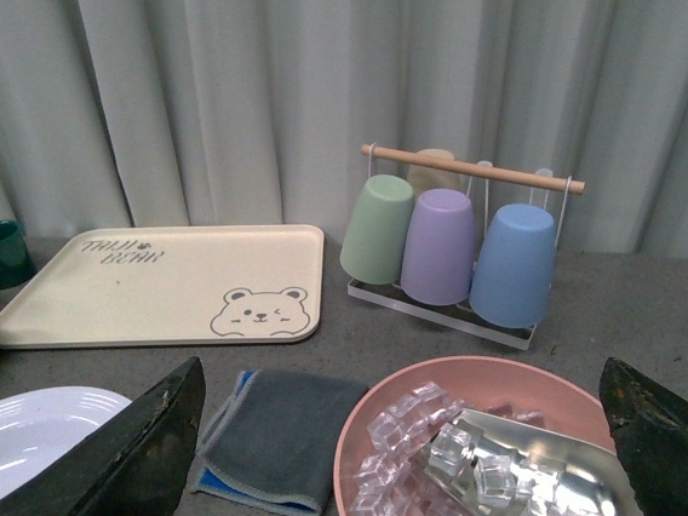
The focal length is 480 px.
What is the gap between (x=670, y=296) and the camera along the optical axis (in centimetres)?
61.4

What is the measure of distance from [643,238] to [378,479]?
62.5 centimetres

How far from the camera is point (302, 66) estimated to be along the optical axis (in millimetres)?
622

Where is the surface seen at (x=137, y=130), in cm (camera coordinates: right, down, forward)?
(-27.8, -17.2, 65.3)

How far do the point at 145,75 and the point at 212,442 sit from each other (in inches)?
18.46

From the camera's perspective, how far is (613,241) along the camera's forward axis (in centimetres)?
72.0

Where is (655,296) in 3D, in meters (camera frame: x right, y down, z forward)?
(0.406, 0.050, 0.614)

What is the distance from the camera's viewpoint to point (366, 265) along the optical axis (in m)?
0.542

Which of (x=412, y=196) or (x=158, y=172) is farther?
(x=158, y=172)

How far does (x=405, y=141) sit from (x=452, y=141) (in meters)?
0.069

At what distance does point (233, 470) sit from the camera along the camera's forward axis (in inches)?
15.27

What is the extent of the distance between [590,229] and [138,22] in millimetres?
687

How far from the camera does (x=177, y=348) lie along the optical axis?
54.1 centimetres

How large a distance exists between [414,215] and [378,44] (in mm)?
244

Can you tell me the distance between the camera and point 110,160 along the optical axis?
0.705 meters

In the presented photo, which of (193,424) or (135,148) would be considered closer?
(193,424)

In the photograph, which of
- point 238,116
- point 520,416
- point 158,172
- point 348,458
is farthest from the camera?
point 158,172

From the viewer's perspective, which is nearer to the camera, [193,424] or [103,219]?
[193,424]

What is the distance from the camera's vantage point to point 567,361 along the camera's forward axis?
1.676 ft

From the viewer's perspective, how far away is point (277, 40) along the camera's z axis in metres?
0.618

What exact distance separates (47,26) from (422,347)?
599mm

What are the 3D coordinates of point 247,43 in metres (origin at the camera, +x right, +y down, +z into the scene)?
(-0.120, -0.268, 0.602)

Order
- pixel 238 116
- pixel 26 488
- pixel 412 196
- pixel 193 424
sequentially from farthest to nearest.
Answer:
1. pixel 238 116
2. pixel 412 196
3. pixel 193 424
4. pixel 26 488
